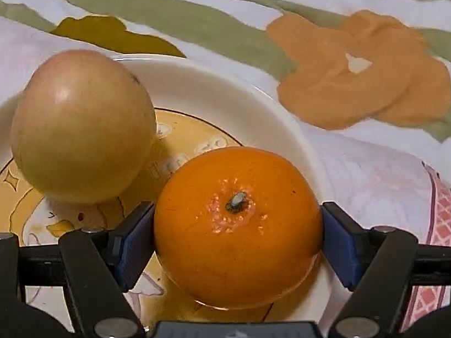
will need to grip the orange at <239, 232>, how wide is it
I'd say 5.3 cm.
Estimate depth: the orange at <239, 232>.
It's about 11.4 cm away.
